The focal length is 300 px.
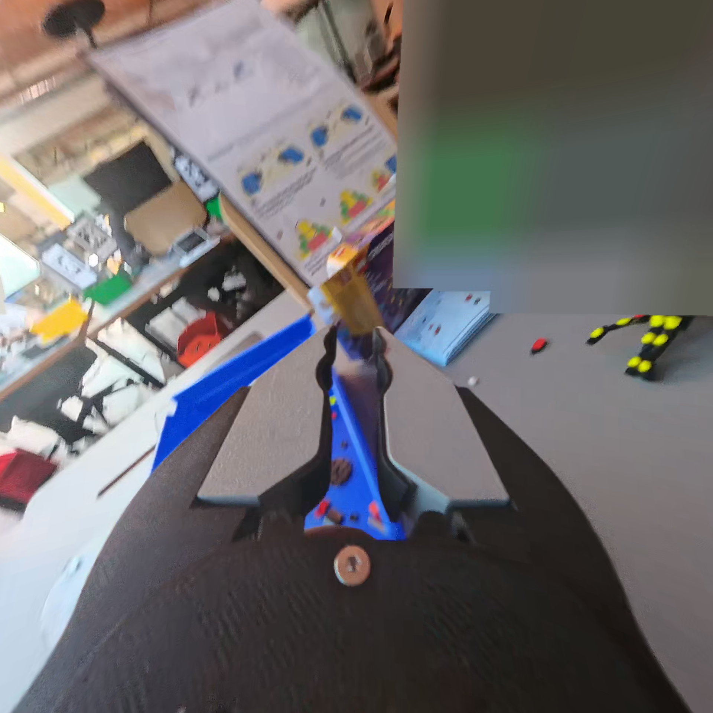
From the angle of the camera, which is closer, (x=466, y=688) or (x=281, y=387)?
(x=466, y=688)

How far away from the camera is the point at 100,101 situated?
442.5 centimetres

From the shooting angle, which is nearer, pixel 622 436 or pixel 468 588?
pixel 468 588

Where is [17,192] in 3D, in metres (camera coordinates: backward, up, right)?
(-4.280, 2.341, -4.854)

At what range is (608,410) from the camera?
25.9 cm

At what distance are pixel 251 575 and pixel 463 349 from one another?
35.9cm

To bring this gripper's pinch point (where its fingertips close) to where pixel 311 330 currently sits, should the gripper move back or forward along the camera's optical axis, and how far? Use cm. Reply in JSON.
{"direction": "forward", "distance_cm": 23.9}

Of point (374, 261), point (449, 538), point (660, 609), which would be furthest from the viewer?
point (374, 261)

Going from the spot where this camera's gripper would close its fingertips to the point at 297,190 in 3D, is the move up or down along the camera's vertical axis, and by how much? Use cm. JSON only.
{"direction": "up", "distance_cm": 22.4}

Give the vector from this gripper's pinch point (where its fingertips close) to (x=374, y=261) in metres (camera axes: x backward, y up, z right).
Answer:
(-0.225, 0.104, 0.023)

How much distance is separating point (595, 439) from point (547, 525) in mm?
251

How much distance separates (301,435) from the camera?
7.8 centimetres

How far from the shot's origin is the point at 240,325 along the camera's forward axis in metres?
2.414

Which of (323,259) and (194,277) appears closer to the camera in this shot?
(323,259)

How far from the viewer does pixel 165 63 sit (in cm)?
41.3

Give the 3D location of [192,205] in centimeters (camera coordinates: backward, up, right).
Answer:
(-148.0, 74.9, -81.1)

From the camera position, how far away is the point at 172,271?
1484 millimetres

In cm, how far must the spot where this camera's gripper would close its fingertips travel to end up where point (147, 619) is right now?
12.5

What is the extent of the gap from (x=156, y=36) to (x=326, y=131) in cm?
26.1

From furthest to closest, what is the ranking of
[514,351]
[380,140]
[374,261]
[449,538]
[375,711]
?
[380,140] > [374,261] > [514,351] > [449,538] > [375,711]

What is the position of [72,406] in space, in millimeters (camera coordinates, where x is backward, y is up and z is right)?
(-2247, -375, -2135)

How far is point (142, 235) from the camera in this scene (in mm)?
1406

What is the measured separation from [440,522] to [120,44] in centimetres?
66.4

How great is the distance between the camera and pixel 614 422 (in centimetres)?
25.1

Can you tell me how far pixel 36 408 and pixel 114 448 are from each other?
1810 millimetres

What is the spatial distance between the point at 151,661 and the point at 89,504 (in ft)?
2.066

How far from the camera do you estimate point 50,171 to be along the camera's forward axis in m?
4.465
